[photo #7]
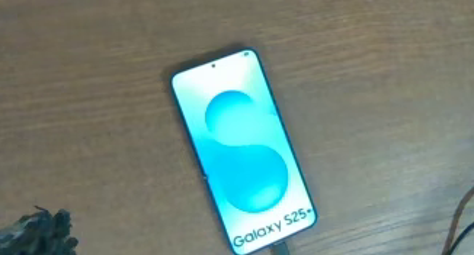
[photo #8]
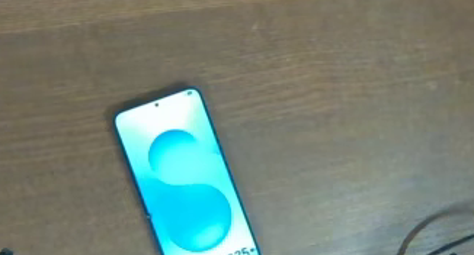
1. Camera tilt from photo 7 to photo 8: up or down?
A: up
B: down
A
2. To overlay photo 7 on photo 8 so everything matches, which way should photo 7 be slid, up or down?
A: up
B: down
B
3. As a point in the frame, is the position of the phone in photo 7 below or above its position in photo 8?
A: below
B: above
B
